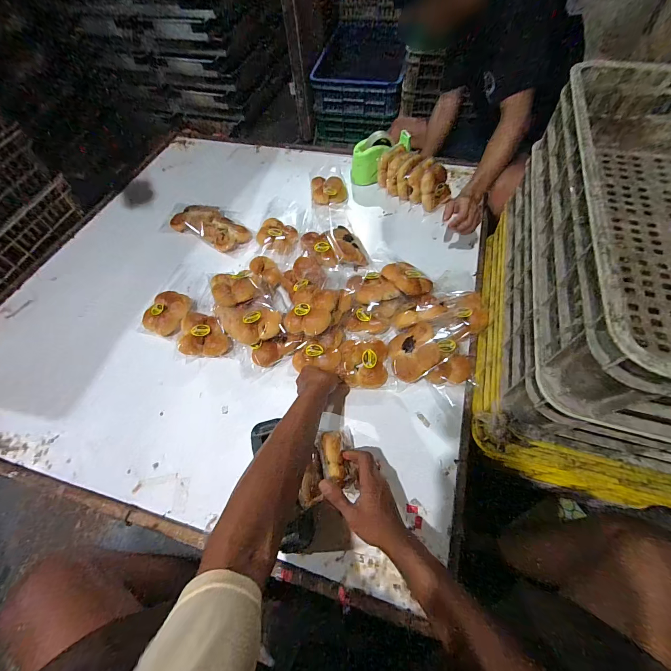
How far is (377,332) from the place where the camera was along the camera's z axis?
2.322 feet

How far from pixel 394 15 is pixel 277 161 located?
80.2 cm

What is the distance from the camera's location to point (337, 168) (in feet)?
3.488

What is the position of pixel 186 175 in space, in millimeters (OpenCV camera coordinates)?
(-521, -557, 1085)

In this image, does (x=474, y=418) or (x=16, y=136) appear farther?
(x=16, y=136)

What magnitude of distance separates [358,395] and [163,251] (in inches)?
26.95

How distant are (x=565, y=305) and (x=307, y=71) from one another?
1668 mm

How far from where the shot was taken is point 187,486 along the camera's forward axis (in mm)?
597

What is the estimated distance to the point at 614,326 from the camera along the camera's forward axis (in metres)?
0.283

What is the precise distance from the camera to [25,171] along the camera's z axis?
827 mm

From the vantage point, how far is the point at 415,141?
3.781 ft

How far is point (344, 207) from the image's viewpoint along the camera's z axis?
956mm

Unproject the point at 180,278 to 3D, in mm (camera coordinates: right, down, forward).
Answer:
(-408, -150, 822)

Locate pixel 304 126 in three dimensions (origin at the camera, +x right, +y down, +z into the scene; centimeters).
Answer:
(-16.2, -108.1, 161.1)

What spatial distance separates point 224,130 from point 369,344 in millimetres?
1694

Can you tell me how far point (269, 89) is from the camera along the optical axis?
5.266ft

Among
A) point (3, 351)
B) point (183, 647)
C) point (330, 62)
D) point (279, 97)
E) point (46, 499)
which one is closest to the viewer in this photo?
point (183, 647)

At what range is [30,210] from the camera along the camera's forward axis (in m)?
0.846

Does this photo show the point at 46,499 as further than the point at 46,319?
No

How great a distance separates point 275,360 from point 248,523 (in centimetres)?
39.8

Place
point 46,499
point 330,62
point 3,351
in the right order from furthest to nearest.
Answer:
1. point 330,62
2. point 3,351
3. point 46,499

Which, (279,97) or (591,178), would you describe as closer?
(591,178)

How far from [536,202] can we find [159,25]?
1848 millimetres
